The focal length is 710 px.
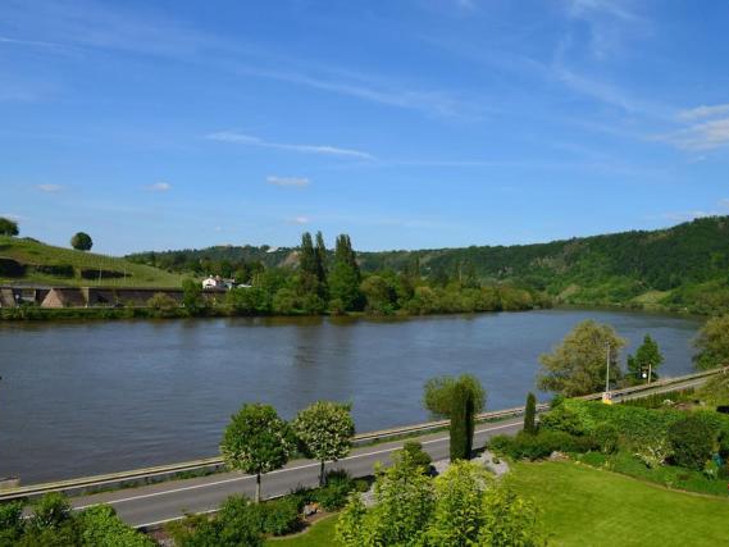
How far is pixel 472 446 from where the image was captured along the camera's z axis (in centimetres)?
2955

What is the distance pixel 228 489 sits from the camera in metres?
23.2

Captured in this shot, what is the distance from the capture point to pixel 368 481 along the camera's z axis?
24.2 metres

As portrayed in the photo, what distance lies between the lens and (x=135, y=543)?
15465mm

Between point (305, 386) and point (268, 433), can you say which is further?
point (305, 386)

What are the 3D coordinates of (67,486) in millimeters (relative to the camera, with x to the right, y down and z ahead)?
(-9570, 6852, 23235)

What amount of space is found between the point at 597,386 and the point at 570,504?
23.9 metres

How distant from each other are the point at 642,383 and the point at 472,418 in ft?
94.7

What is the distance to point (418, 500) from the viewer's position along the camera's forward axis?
11929 millimetres

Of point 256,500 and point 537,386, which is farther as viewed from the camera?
point 537,386

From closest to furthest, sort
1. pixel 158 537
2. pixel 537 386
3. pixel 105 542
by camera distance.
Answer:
pixel 105 542 → pixel 158 537 → pixel 537 386

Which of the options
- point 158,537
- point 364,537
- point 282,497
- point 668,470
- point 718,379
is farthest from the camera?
point 718,379

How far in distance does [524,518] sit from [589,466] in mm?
17591

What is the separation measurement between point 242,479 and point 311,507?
422cm

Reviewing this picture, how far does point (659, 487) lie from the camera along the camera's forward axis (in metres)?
25.3

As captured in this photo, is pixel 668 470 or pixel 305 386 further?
pixel 305 386

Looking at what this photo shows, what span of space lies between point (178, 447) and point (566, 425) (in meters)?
17.4

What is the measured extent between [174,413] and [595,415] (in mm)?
22699

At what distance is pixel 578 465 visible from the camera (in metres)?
27.6

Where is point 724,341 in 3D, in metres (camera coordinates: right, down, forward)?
(29.92, 5.64, 58.80)

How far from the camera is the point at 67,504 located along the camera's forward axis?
1731 cm

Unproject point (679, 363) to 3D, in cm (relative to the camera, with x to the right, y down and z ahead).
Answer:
(3025, 861, 6801)

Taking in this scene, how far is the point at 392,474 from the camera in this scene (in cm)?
1204
